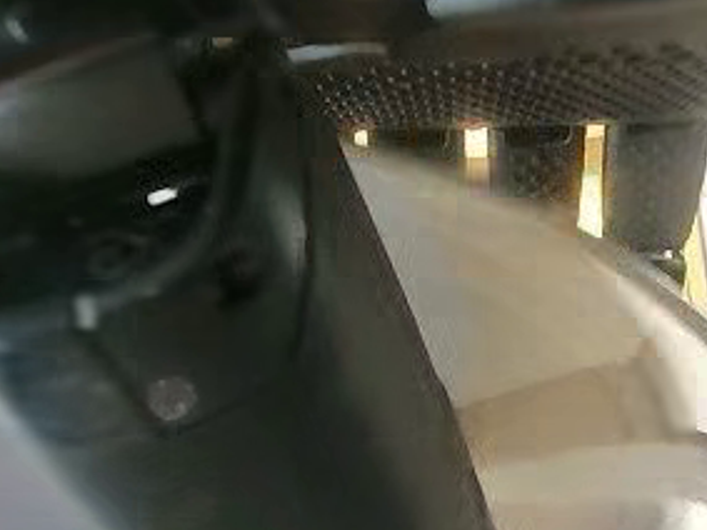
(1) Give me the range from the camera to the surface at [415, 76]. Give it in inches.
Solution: about 2.8 inches
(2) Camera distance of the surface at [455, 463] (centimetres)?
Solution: about 7.0 centimetres
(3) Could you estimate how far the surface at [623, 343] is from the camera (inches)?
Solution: about 3.9 inches
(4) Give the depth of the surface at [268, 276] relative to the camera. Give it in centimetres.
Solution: about 5.2 centimetres
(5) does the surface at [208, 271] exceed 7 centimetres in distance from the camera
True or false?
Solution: false
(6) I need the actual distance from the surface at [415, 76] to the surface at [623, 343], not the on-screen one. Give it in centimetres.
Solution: about 5.0 centimetres
